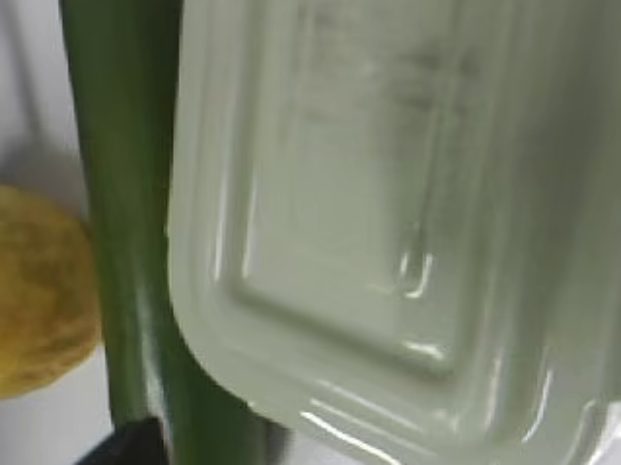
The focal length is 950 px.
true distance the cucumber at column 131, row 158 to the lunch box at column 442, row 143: 10.8 cm.
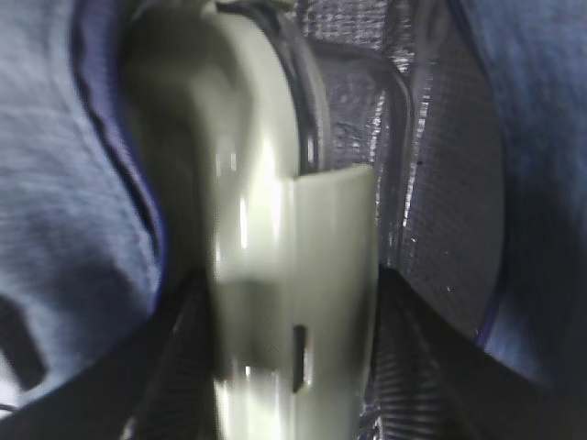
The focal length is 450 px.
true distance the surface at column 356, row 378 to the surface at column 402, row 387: 2.1 cm.
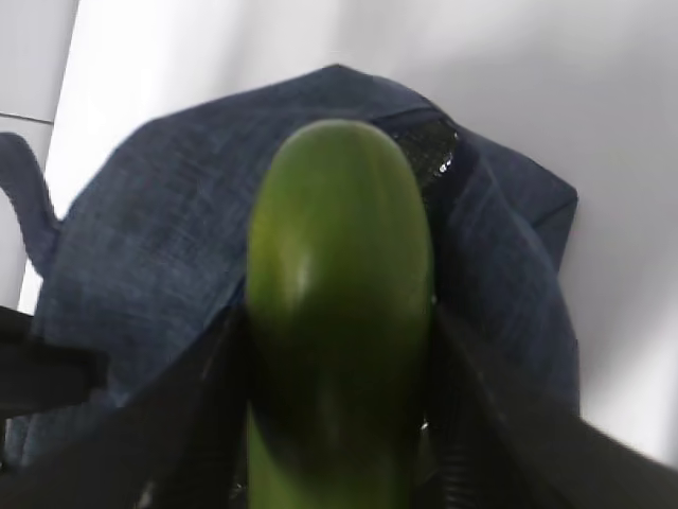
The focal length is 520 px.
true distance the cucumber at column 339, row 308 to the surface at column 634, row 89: 20.9 cm.
